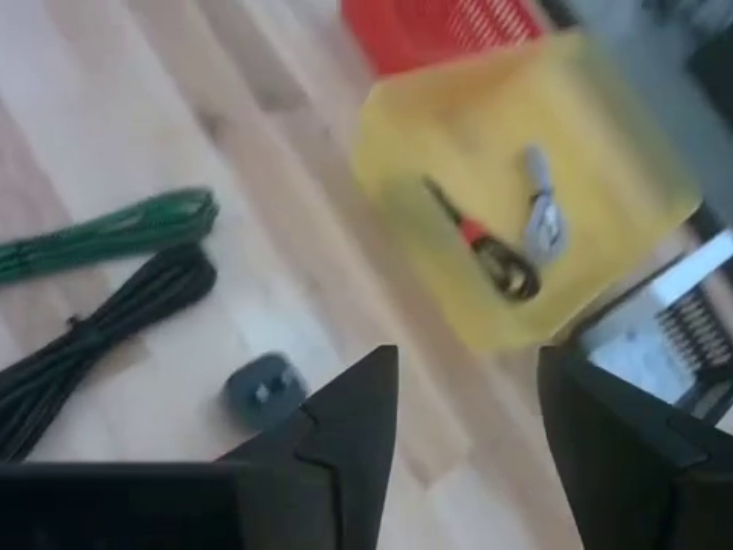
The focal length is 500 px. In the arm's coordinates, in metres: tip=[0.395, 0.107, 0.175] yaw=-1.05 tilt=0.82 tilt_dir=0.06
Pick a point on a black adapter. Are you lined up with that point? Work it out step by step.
Black adapter: pixel (261, 384)
Where the gripper would land if lowered vertically: (291, 421)
Gap right in the image ≈ -0.023 m
Gap up in the image ≈ 0.014 m
Image right, in the arm's axes = (cos(yaw), sin(yaw)) = (cos(-1.05), sin(-1.05)) = (0.498, -0.867)
Image up, in the arm's axes = (-sin(yaw), cos(yaw)) = (0.867, 0.498)
Move = gap right * image right + gap up * image up = -0.023 * (0.498, -0.867) + 0.014 * (0.867, 0.498) = (0.001, 0.027) m
New position = tip + move = (0.395, 0.107) + (0.001, 0.027) = (0.396, 0.134) m
Distance to move = sqrt(0.001^2 + 0.027^2) = 0.027 m
Lined up (within 0.02 m)? 0.027 >= 0.02, so no
